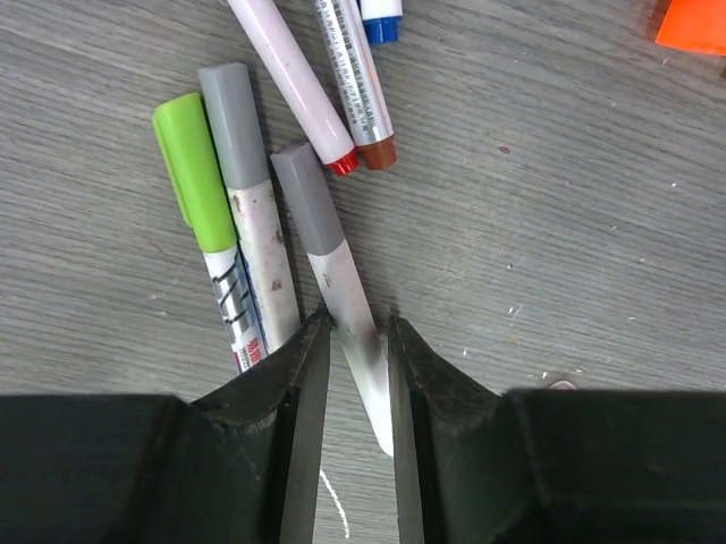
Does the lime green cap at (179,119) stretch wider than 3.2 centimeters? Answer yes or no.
no
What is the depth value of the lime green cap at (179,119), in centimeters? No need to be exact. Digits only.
11
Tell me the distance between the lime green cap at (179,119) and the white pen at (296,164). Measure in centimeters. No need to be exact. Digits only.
3
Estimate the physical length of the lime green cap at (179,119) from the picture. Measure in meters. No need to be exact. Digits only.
0.04
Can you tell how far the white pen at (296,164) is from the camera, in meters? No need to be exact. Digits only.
0.12
